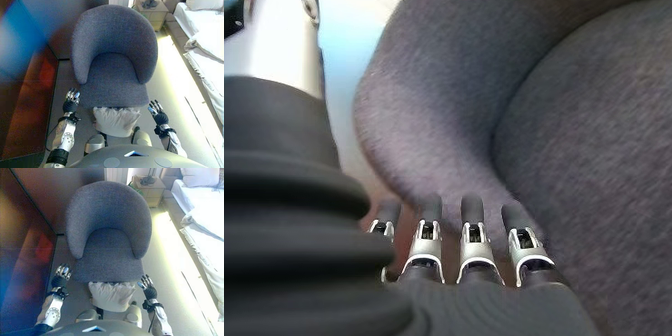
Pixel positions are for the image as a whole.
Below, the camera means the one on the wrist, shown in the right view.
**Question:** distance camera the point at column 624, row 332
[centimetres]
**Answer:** 31.5cm.

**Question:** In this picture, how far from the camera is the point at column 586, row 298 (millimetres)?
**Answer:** 356mm.

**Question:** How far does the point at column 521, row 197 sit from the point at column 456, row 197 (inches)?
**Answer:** 6.2in.

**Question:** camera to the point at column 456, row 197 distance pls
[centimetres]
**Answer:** 42.0cm.

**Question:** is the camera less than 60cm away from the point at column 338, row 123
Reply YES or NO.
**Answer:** NO.

